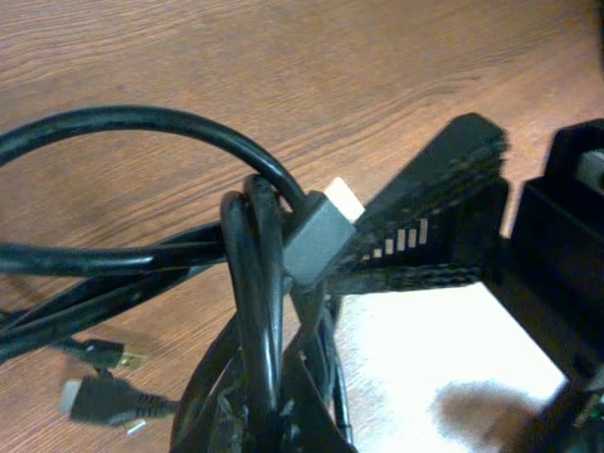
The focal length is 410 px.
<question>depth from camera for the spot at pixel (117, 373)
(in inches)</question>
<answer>roughly 10.7 inches</answer>
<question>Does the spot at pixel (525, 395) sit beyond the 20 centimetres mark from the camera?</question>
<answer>yes</answer>
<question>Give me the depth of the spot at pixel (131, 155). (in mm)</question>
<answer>roughly 322 millimetres</answer>
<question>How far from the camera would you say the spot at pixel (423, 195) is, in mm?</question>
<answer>roughly 133 millimetres</answer>
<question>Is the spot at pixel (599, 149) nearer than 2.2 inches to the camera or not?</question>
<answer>no</answer>
